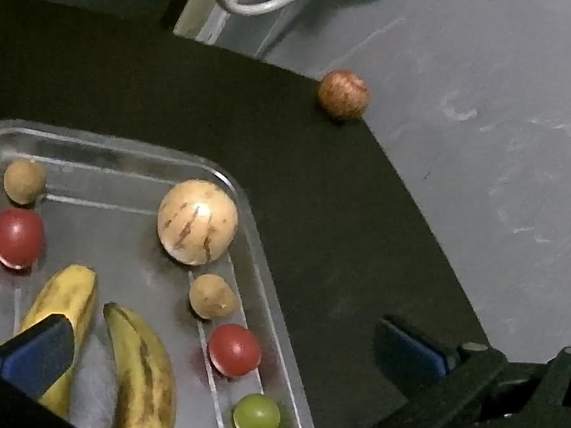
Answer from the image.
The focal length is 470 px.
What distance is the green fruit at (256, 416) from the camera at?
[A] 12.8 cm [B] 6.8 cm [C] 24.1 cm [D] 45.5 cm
C
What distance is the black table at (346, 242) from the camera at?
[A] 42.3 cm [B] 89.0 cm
A
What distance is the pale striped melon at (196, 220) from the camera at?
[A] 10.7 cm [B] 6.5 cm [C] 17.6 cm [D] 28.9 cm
D
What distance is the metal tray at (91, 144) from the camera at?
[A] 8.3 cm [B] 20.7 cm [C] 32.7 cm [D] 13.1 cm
C
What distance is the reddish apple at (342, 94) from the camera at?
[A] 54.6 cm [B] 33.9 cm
A
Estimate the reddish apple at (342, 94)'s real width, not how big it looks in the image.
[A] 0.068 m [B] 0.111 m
A
